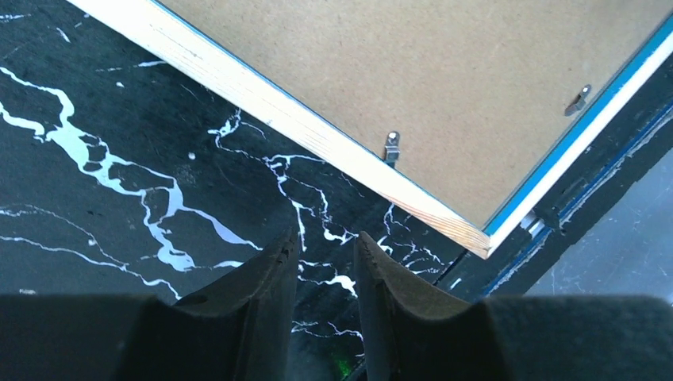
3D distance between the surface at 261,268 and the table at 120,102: 9.3 centimeters
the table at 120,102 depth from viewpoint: 13.4 centimeters
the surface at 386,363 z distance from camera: 7.3 centimeters
